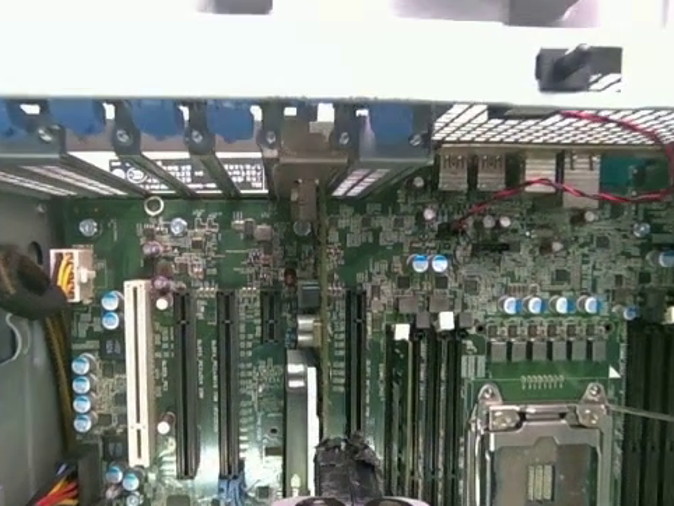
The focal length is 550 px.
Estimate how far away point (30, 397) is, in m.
0.236
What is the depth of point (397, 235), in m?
0.267
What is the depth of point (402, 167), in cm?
16.6
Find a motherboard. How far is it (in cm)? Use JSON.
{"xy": [448, 327], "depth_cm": 25.3}
